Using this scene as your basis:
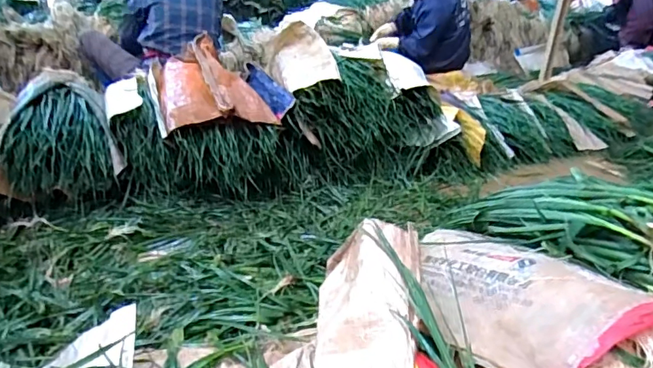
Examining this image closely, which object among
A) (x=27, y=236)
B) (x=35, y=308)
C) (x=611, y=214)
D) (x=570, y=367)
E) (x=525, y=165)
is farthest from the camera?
(x=525, y=165)

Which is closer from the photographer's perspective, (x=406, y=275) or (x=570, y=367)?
(x=570, y=367)

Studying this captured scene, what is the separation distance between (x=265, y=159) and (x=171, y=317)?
73.3cm

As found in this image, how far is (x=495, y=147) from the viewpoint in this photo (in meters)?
2.331

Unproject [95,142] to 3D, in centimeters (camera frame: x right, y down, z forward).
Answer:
(-72.7, -13.1, 155.5)

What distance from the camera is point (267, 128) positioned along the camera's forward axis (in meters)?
1.642

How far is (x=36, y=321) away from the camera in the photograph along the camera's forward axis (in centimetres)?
100.5

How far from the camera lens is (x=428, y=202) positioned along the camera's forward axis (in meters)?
1.742

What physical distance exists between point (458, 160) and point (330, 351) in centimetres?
153.9

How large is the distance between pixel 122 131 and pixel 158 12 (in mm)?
888

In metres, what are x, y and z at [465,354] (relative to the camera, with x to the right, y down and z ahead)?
(0.172, 0.210, 0.611)

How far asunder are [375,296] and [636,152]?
2.224 meters

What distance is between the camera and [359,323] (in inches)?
29.45

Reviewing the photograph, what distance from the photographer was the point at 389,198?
5.753 feet

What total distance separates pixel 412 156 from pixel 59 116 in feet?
4.161

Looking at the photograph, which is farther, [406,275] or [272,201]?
[272,201]

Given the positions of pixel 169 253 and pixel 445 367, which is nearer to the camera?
pixel 445 367

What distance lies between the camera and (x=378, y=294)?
757mm

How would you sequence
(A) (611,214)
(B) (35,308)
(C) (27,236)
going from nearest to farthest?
(A) (611,214)
(B) (35,308)
(C) (27,236)

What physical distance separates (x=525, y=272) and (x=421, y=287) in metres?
0.149

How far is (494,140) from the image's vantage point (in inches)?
92.72

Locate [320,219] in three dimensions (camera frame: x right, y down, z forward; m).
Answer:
(-0.018, 0.114, 1.608)

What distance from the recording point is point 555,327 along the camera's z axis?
55.4 centimetres
